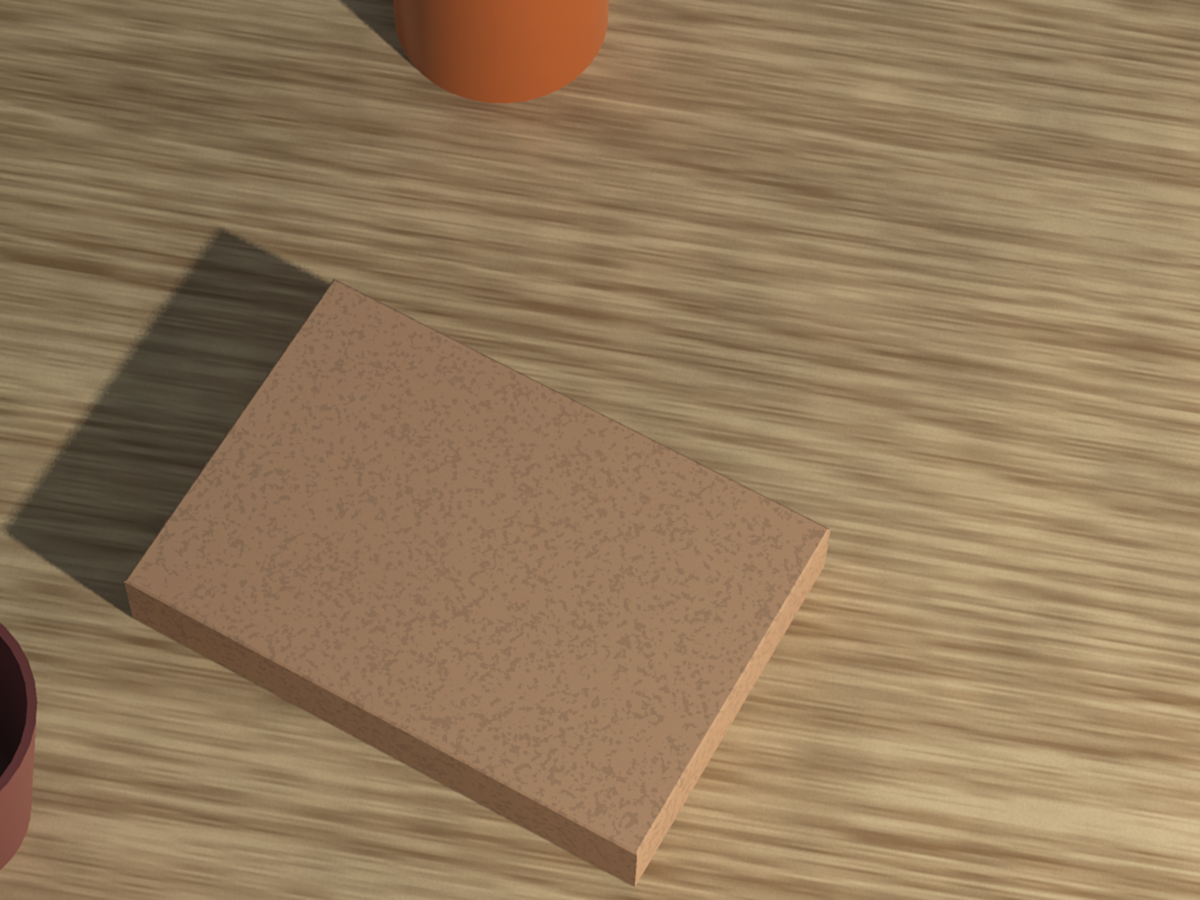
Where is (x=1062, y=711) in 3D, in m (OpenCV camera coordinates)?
(0.155, 0.088, 1.169)

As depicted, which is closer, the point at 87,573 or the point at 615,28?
the point at 87,573

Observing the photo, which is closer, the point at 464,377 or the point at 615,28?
the point at 464,377

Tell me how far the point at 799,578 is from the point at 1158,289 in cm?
18.8

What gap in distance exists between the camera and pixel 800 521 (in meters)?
1.166

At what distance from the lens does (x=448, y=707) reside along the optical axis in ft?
3.717

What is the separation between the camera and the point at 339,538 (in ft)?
3.806

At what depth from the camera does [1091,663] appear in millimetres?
1177

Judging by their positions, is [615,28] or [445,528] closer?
[445,528]

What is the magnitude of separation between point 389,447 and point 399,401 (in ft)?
0.058

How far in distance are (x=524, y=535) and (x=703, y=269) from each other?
5.48 inches

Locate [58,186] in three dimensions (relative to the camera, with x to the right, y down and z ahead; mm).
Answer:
(-195, -95, 1256)

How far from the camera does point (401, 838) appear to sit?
114.4 centimetres

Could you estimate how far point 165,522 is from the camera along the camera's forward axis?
1.162m

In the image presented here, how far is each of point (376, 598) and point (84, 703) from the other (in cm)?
10.5

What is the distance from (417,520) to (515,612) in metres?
0.047

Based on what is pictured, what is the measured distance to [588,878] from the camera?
1139 millimetres

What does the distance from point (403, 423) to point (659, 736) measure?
14.2 centimetres

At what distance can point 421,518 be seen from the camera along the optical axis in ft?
3.819

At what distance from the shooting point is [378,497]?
116.7 centimetres

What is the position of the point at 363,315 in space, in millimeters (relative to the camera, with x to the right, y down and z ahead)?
(-81, -46, 1199)
